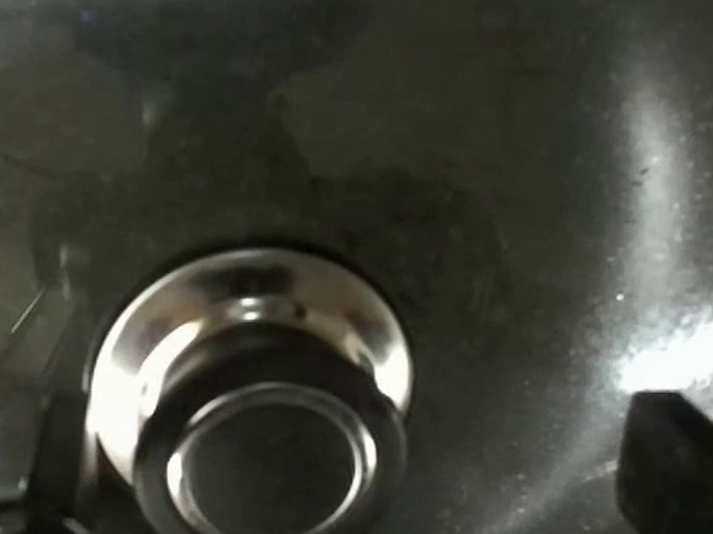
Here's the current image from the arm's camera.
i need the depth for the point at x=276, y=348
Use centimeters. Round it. 16 cm
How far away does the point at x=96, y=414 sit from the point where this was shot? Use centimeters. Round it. 17 cm
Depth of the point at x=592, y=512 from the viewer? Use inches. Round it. 10 in
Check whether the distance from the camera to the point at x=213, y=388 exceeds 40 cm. no
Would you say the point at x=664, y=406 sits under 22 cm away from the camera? yes
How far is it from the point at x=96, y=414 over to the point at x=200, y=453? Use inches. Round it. 1 in
